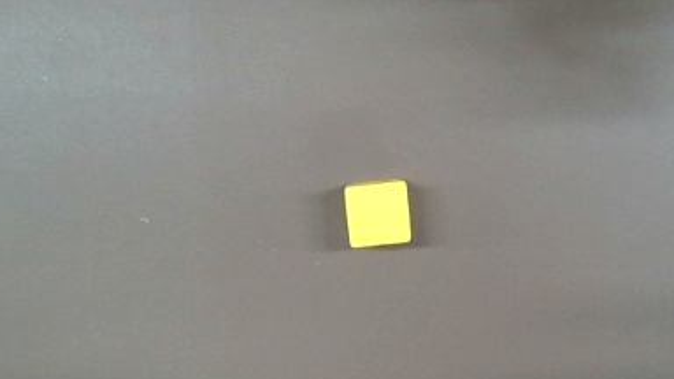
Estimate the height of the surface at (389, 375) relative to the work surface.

0.0 centimeters.

